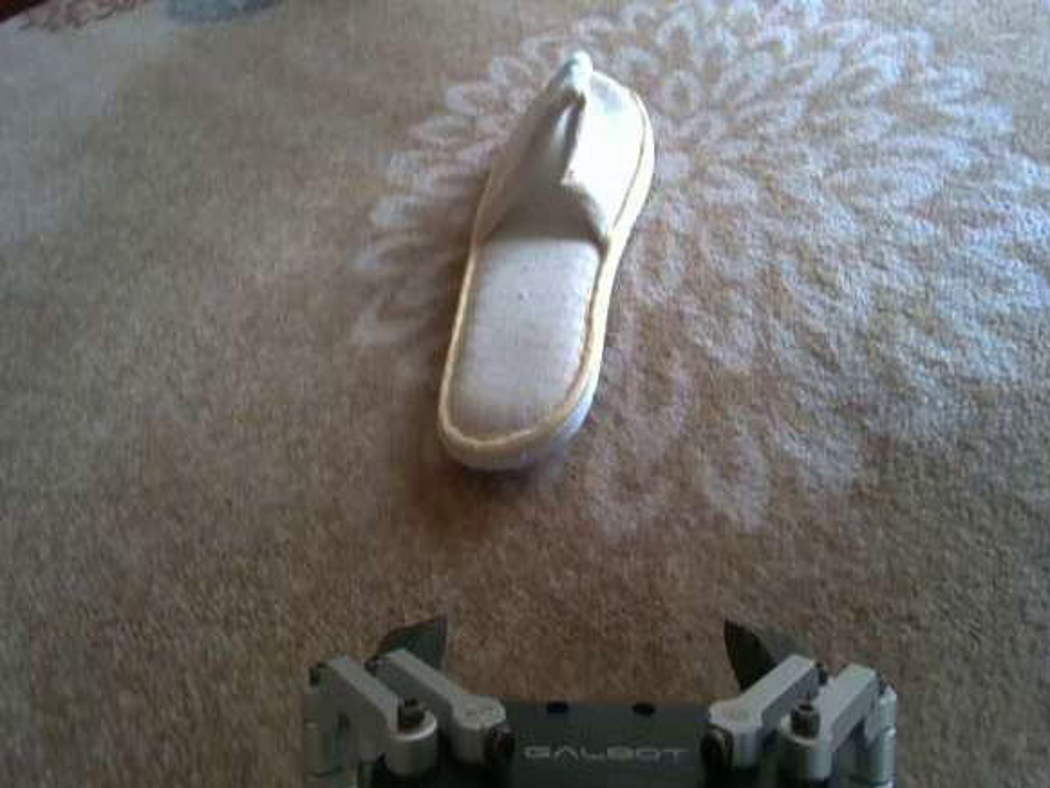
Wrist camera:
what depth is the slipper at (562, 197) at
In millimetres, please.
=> 339 millimetres.
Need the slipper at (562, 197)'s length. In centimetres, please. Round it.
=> 24 centimetres.
